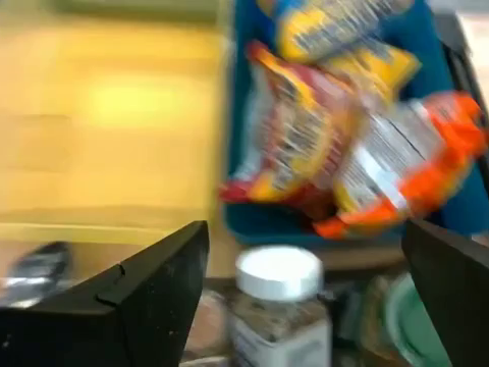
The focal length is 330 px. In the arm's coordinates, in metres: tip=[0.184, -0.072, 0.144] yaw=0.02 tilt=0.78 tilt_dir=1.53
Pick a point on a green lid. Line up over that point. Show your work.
Green lid: pixel (410, 326)
Going straight down, the gripper lands at: (294, 272)
Offset right in the picture ≈ 0.049 m
Offset up in the picture ≈ -0.027 m
Picture right, in the arm's axes = (cos(yaw), sin(yaw)) = (cos(0.02), sin(0.02)) = (1.000, 0.020)
Picture up, in the arm's axes = (-sin(yaw), cos(yaw)) = (-0.020, 1.000)
Move = offset right × picture right + offset up × picture up = 0.049 × (1.000, 0.020) + (-0.027) × (-0.020, 1.000) = (0.050, -0.026) m
New position = tip + move = (0.184, -0.072) + (0.050, -0.026) = (0.234, -0.098) m
Distance to move = √(0.050² + (-0.026)²) = 0.056 m
Lined up before moving (within 0.02 m)? 0.056 ≥ 0.02, so no
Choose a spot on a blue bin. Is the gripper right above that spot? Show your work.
Blue bin: pixel (269, 218)
Going straight down, the gripper lands at: (294, 272)
Offset right in the picture ≈ -0.013 m
Offset up in the picture ≈ 0.046 m
Picture right, in the arm's axes = (cos(yaw), sin(yaw)) = (cos(0.02), sin(0.02)) = (1.000, 0.020)
Picture up, in the arm's axes = (-sin(yaw), cos(yaw)) = (-0.020, 1.000)
Move = offset right × picture right + offset up × picture up = -0.013 × (1.000, 0.020) + 0.046 × (-0.020, 1.000) = (-0.014, 0.046) m
New position = tip + move = (0.184, -0.072) + (-0.014, 0.046) = (0.170, -0.026) m
Distance to move = √((-0.014)² + 0.046²) = 0.048 m
Lined up (within 0.02 m)? 0.048 ≥ 0.02, so no
